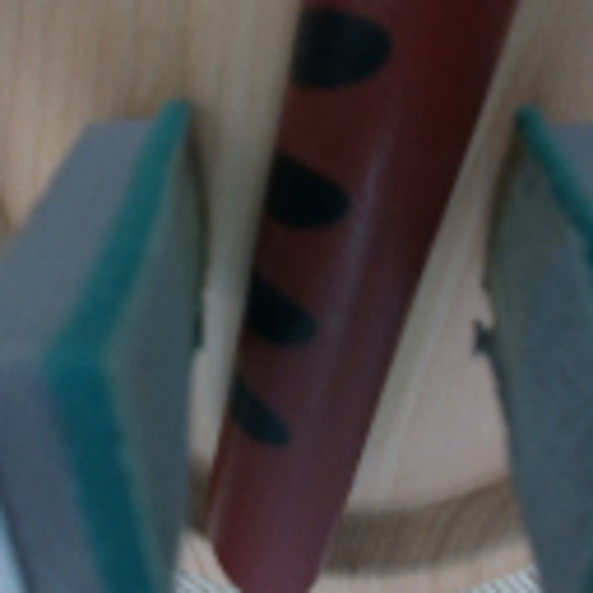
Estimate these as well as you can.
Prompt: Give me the range from the camera to the round tan plate at (71,94).
[a] 6.9 centimeters
[b] 4.1 centimeters
[c] 11.9 centimeters
Response: [a] 6.9 centimeters

Prompt: How long would a straight line from the spot at (20,206) to the dark brown sausage at (349,280) be?
[a] 0.9 centimeters
[b] 0.4 centimeters
[c] 2.0 centimeters
[d] 4.4 centimeters
Response: [d] 4.4 centimeters

Prompt: What depth does the camera see the dark brown sausage at (349,280) at?
[a] 11.0 centimeters
[b] 4.1 centimeters
[c] 6.7 centimeters
[d] 2.5 centimeters
Response: [c] 6.7 centimeters

Prompt: For my depth test, please say which of the spot at (470,372) and the spot at (210,57) is the farther object.
[a] the spot at (470,372)
[b] the spot at (210,57)
Response: [a] the spot at (470,372)

Prompt: Need the closer of the spot at (447,553) and the spot at (331,308) to the camera.
[a] the spot at (447,553)
[b] the spot at (331,308)
Response: [b] the spot at (331,308)

